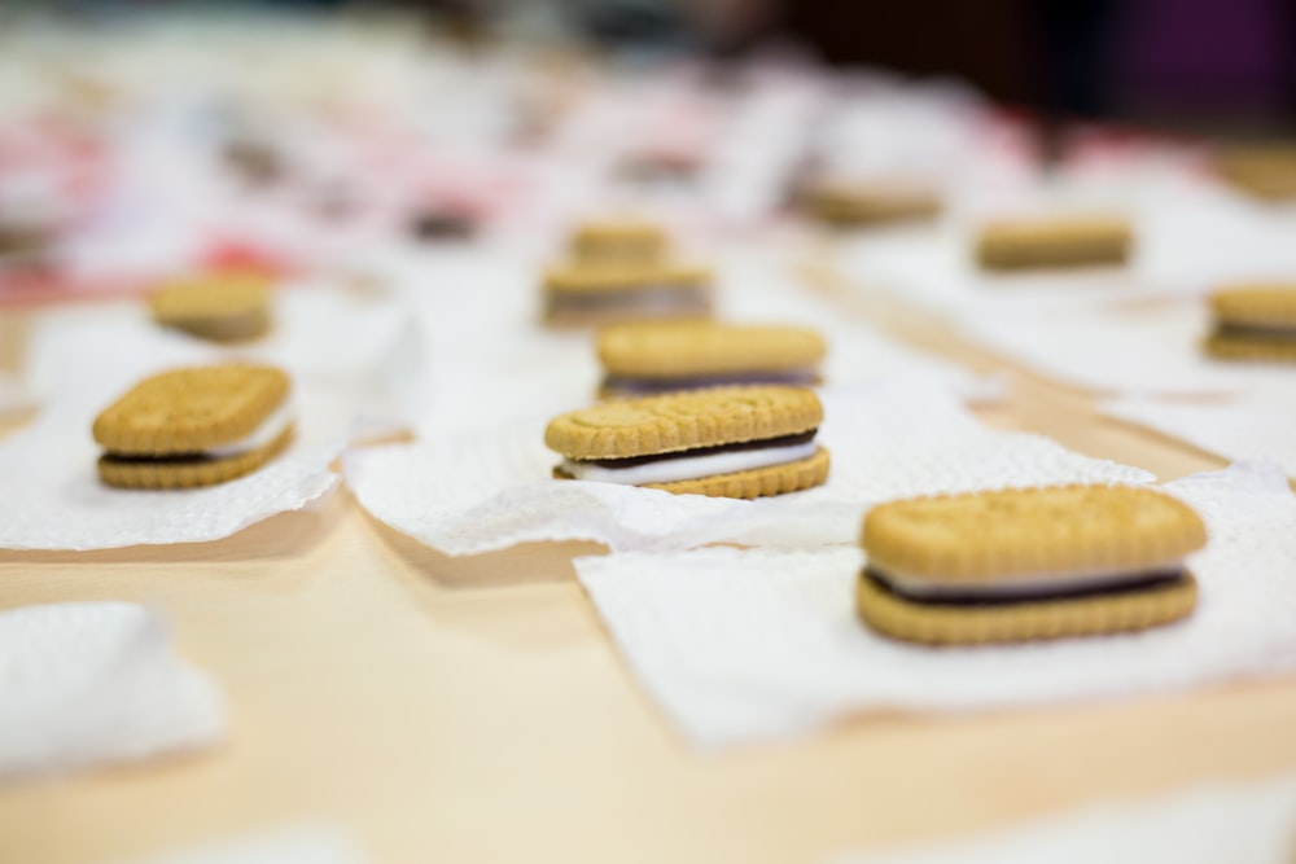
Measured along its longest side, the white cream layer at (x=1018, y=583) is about 55 millimeters.
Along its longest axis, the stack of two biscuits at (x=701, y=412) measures 59 millimeters.
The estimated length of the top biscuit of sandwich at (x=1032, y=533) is 61 millimeters.
